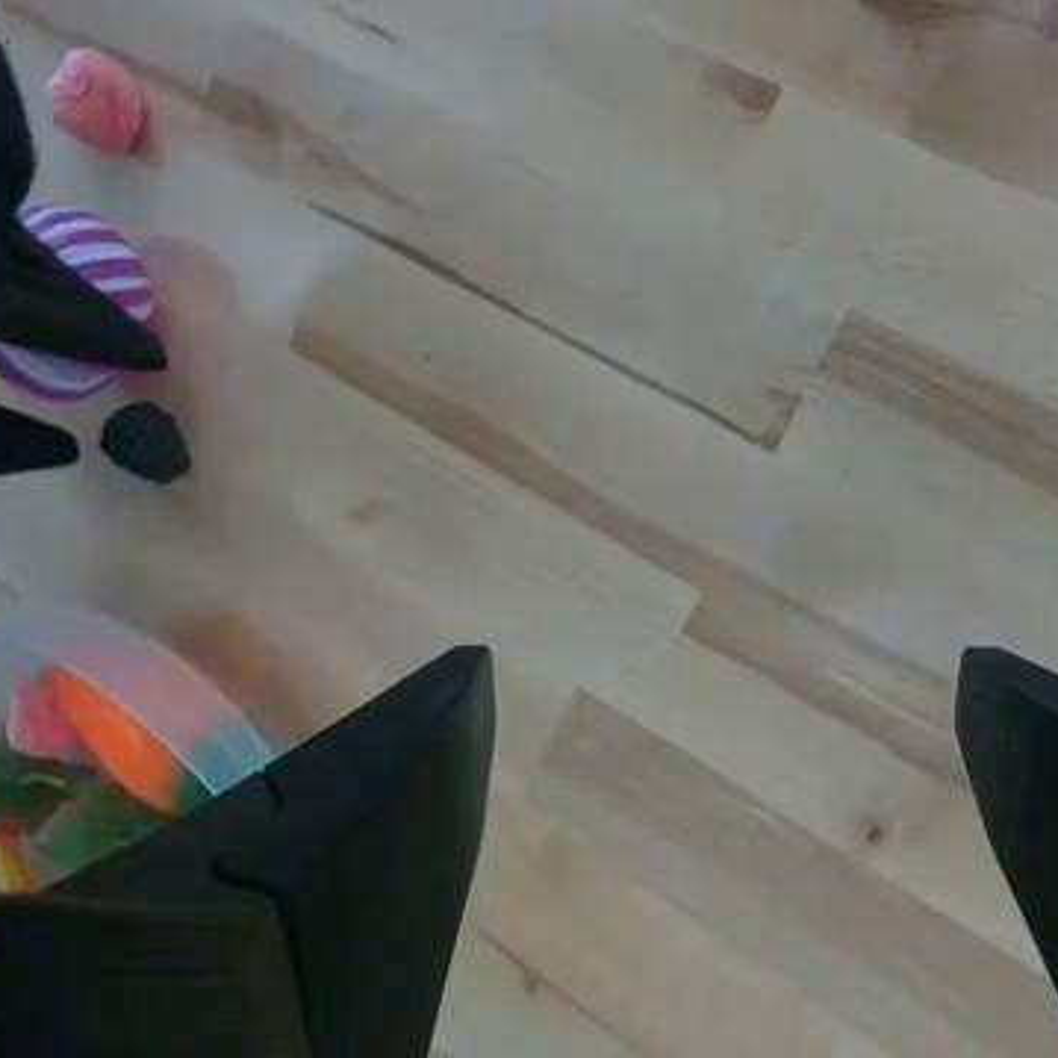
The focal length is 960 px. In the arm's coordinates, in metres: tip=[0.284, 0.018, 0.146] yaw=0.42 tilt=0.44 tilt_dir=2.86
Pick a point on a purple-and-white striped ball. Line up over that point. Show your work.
Purple-and-white striped ball: at (72, 231)
Where the gripper would land: (904, 551)
Error right in the picture ≈ -0.244 m
Error up in the picture ≈ 0.094 m
Picture right, in the arm's axes = (cos(yaw), sin(yaw)) = (cos(0.42), sin(0.42)) = (0.913, 0.408)
Picture up, in the arm's axes = (-sin(yaw), cos(yaw)) = (-0.408, 0.913)
Move = error right × picture right + error up × picture up = -0.244 × (0.913, 0.408) + 0.094 × (-0.408, 0.913) = (-0.261, -0.014) m
Target = tip + move = (0.284, 0.018) + (-0.261, -0.014) = (0.023, 0.004) m
Length of the move = √((-0.261)² + (-0.014)²) = 0.261 m
Lined up before the move (within 0.02 m)? 0.261 ≥ 0.02, so no
